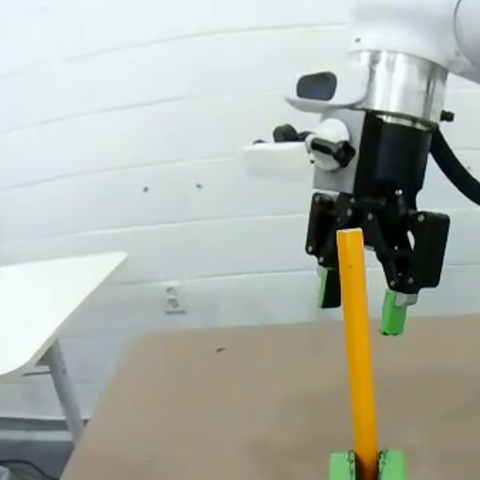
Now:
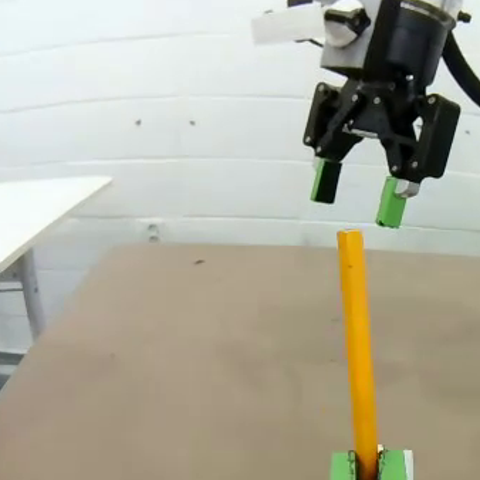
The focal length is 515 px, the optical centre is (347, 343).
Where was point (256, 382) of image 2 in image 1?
[284, 478]
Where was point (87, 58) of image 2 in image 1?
[87, 130]
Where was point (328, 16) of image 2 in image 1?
[315, 146]
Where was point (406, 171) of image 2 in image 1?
[404, 285]
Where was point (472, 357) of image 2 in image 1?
out of view
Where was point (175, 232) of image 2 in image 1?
[192, 292]
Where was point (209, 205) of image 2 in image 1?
[223, 264]
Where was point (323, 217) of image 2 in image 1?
hidden
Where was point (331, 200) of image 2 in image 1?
[337, 303]
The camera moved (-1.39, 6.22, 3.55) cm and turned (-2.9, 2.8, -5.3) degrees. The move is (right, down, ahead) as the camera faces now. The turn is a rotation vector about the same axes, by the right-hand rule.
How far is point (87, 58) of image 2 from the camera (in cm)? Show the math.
Match in image 1: (87, 130)
Lens distortion: too large to triangulate
Estimated depth ~ 129.9 cm
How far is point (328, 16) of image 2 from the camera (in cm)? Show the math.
Match in image 1: (315, 146)
Lens distortion: too large to triangulate
Estimated depth ~ 29.2 cm
